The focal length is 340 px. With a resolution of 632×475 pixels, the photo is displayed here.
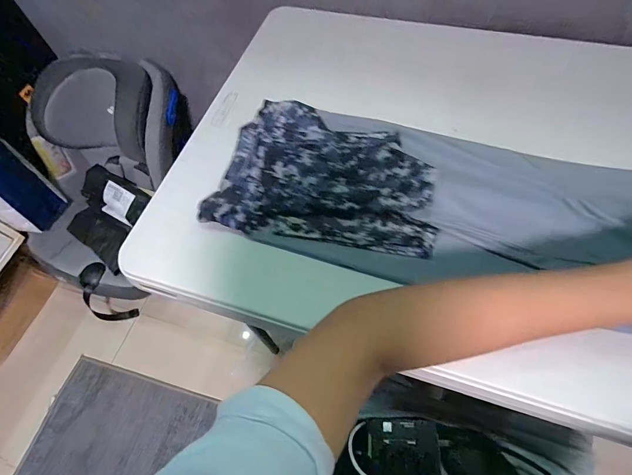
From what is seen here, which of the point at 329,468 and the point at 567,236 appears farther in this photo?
the point at 567,236

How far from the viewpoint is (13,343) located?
1.176 m

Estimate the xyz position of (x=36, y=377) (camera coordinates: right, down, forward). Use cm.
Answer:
(-91.5, 45.7, 112.7)

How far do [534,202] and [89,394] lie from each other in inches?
49.89

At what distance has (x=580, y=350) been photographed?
39.9 centimetres

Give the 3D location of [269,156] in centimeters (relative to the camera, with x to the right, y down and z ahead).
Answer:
(-6.4, -11.1, 47.2)

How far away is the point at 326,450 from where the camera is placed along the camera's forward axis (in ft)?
0.698

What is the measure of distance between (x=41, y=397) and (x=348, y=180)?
4.194 ft

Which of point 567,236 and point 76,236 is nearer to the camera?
point 567,236

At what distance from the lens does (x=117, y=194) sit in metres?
1.063

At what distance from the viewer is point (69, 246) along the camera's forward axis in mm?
1086

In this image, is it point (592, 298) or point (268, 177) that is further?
point (268, 177)

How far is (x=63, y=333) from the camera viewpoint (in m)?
1.171

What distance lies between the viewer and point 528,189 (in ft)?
1.495

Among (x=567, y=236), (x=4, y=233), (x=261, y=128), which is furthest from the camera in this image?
(x=4, y=233)

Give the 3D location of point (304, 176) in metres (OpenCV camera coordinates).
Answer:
(-0.015, -0.082, 0.461)

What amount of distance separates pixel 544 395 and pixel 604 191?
0.255 metres

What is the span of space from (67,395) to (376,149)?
1191mm

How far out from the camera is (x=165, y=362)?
1.154 metres

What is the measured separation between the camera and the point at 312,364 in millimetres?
252

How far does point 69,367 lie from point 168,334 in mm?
332

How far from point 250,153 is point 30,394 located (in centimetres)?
120.3

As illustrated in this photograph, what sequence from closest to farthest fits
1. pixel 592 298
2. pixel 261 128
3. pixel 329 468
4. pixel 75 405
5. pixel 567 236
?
pixel 329 468
pixel 592 298
pixel 567 236
pixel 261 128
pixel 75 405
